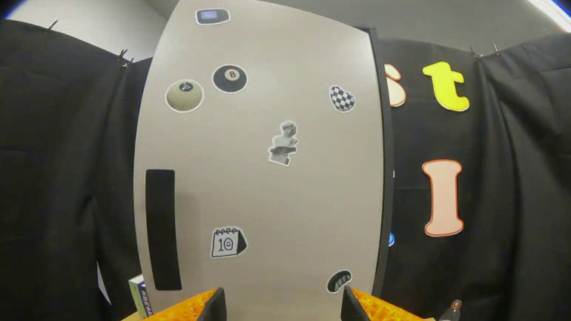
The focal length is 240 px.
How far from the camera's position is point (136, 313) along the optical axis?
578 mm

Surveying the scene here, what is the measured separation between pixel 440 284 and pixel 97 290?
57.59 inches

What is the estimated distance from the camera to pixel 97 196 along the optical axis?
87.2cm

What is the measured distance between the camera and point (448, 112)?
0.781 meters

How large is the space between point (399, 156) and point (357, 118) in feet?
1.680

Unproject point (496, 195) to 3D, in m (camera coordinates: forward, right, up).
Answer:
(0.660, 0.806, -0.108)

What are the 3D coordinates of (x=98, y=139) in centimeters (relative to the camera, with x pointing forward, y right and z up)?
(93.3, -90.7, 16.7)

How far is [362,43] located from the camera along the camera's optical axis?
39.1cm

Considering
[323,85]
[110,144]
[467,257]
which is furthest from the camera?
[110,144]

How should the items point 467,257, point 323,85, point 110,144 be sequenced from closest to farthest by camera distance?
1. point 323,85
2. point 467,257
3. point 110,144

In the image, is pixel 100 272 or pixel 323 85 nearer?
pixel 323 85

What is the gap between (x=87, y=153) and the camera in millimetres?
857

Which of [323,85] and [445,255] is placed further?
[445,255]

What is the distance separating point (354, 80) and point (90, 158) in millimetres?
1136

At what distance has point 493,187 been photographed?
67.2cm

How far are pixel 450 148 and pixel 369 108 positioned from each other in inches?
23.94

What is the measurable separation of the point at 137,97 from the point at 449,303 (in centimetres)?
176.1

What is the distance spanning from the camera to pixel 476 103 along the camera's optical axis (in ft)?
2.502

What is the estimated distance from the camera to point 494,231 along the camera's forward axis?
2.060 ft

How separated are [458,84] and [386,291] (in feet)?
3.283

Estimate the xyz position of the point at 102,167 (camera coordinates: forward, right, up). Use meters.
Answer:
(0.924, -0.870, 0.002)

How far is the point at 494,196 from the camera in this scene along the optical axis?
66.1cm

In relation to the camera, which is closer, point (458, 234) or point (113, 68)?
point (458, 234)
